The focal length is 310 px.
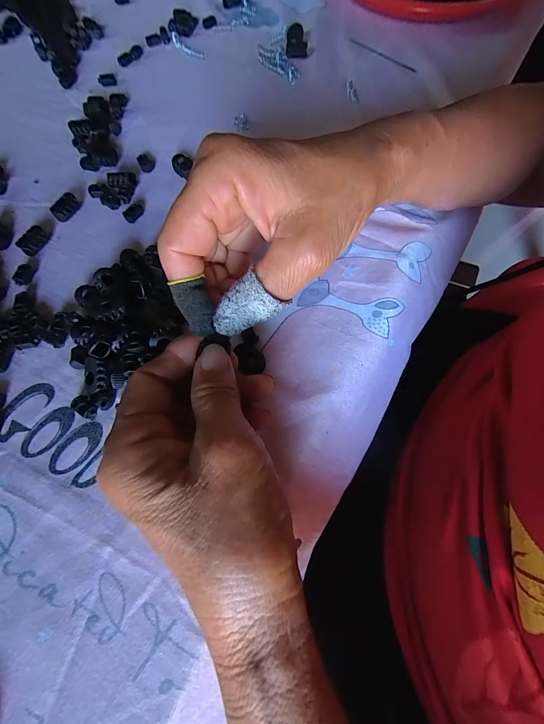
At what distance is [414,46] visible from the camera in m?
0.338

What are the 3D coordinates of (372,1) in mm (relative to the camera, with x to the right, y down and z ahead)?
(108, -388, 332)

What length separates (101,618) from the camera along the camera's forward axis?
153 mm

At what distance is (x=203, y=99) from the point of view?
29.6 centimetres

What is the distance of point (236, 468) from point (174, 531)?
0.030 m

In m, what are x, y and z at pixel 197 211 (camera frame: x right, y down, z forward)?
(-0.032, -0.065, 0.133)

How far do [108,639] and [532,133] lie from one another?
408mm

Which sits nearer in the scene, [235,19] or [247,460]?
[247,460]

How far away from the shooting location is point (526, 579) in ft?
0.415

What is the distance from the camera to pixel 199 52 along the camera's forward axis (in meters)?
0.323

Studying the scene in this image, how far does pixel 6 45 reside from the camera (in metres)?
0.326

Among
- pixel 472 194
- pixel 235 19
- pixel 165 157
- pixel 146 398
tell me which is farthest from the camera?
pixel 235 19

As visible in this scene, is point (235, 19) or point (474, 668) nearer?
point (474, 668)

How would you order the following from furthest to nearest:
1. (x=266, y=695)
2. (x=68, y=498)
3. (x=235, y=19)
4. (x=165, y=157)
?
(x=235, y=19) → (x=165, y=157) → (x=68, y=498) → (x=266, y=695)

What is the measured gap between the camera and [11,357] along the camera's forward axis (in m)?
0.202

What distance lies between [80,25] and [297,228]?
0.431 m

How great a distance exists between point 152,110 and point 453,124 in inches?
10.29

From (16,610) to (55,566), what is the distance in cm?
2.3

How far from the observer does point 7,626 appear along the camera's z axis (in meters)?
0.151

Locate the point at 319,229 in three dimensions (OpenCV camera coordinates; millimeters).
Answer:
(21, -59, 138)

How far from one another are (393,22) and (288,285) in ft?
1.370

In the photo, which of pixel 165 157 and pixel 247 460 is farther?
pixel 165 157

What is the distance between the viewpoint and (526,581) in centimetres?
12.6
